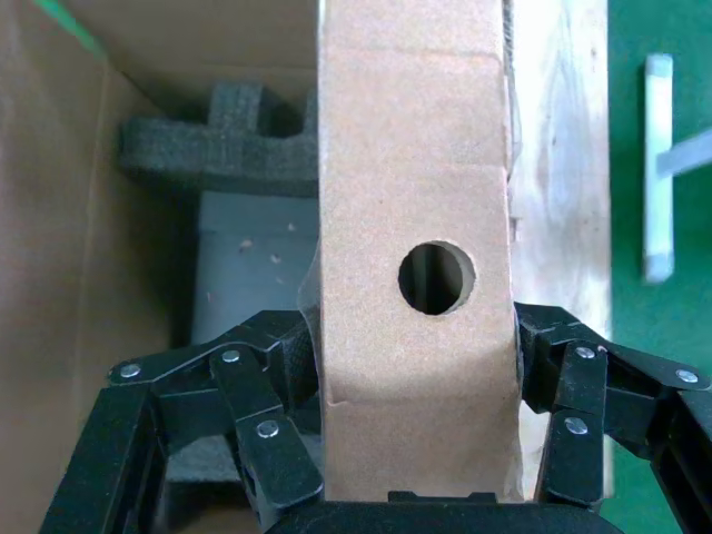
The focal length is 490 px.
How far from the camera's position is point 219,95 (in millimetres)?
419

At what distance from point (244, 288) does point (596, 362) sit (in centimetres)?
43.5

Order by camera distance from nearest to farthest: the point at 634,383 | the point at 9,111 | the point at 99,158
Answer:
the point at 634,383
the point at 9,111
the point at 99,158

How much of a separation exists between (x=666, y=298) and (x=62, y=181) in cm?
80.6

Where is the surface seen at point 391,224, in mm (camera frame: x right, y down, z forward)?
(9, -11, 124)

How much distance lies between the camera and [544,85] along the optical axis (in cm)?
85.4

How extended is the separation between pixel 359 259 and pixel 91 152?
353 millimetres

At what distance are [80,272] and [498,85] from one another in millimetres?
380

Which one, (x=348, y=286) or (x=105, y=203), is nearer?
(x=348, y=286)

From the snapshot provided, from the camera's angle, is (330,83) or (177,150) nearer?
(330,83)

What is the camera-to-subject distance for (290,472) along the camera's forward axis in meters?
0.079

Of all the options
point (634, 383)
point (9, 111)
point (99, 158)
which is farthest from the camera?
point (99, 158)

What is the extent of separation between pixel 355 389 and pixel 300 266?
390 mm

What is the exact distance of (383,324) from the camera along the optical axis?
0.122m

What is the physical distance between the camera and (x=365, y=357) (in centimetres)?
12.2

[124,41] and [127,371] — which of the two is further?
[124,41]

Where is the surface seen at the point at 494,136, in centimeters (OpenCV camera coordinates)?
(3.7, -3.5, 12.7)

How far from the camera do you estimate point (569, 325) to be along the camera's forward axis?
12.5cm

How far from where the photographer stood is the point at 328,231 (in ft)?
0.402

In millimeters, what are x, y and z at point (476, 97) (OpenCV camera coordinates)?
(32, -45, 127)

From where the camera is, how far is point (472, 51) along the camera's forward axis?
0.128 meters

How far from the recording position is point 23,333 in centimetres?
34.6
